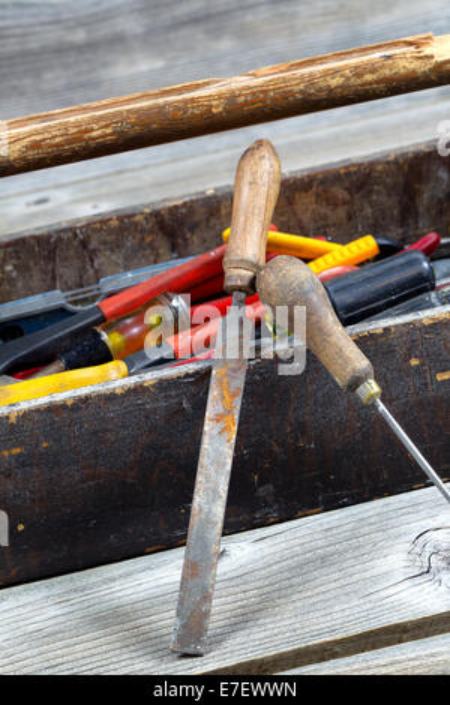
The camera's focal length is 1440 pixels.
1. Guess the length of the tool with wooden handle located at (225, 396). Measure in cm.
About 34.0 cm, I think.
